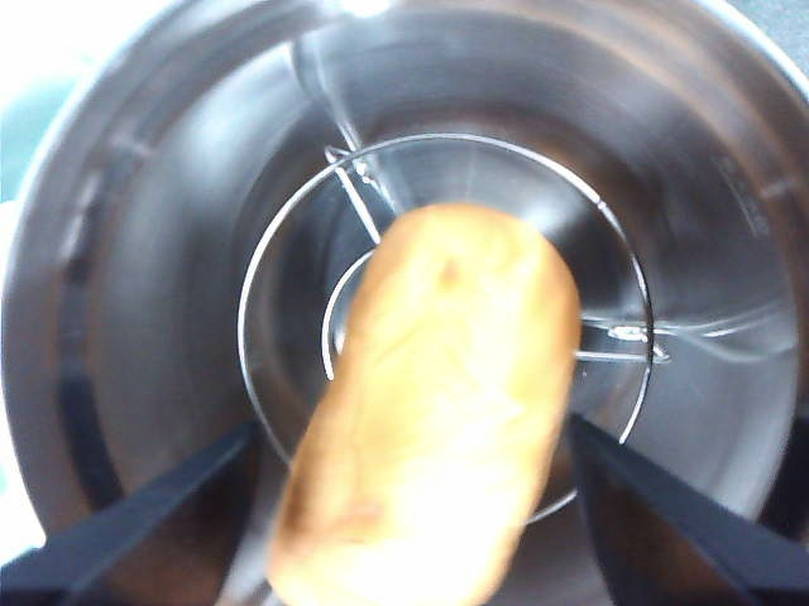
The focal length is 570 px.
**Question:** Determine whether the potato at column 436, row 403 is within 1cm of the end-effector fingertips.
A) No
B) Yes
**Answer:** A

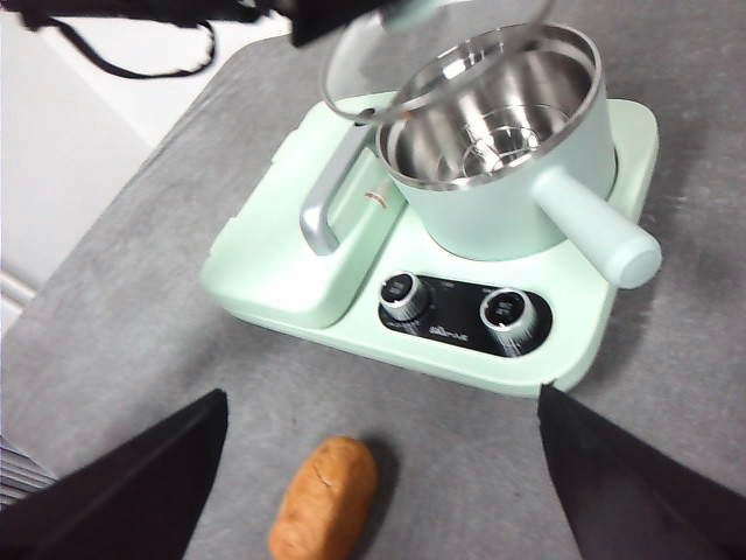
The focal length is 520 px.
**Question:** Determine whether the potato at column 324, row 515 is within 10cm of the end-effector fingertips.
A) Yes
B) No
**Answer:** B

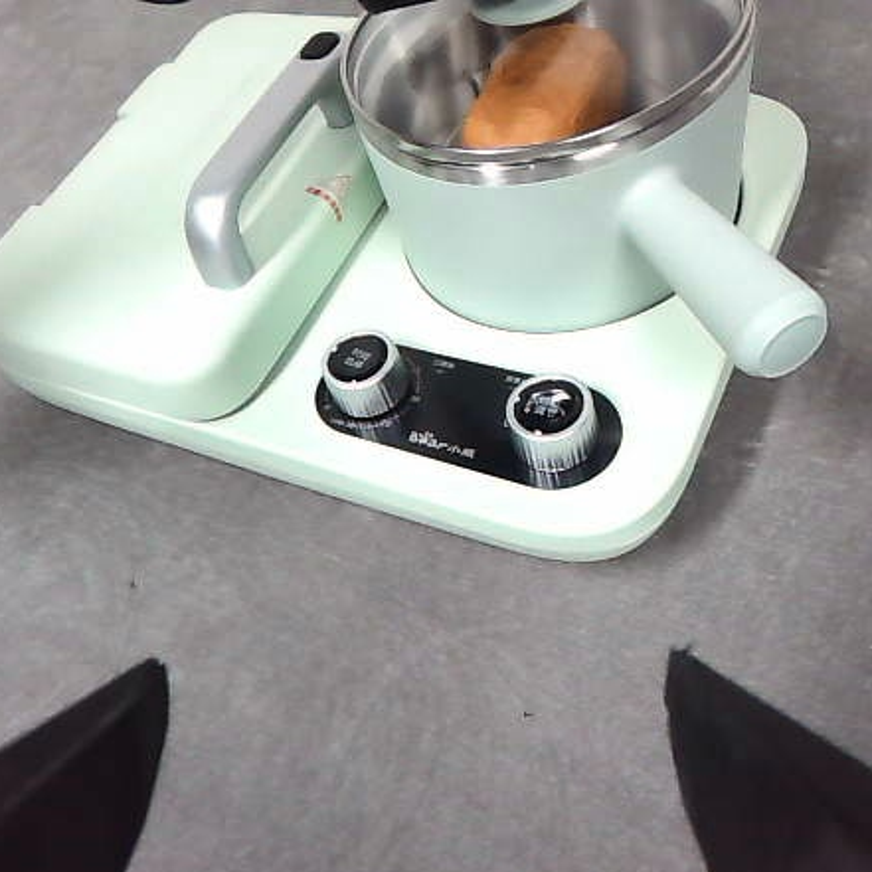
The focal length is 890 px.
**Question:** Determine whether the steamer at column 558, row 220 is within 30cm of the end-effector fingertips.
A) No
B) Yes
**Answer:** B

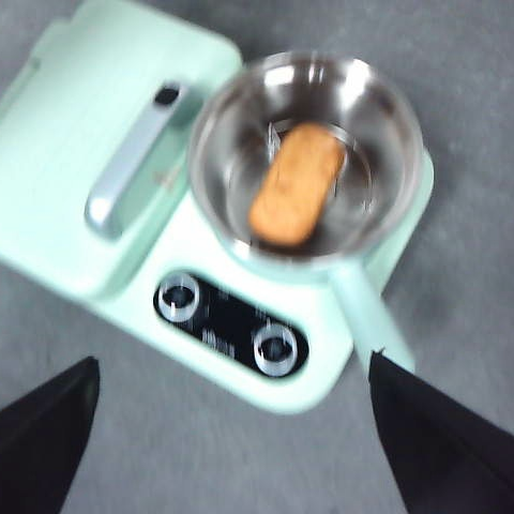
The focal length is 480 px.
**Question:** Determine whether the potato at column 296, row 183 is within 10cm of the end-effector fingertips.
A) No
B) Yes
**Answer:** A

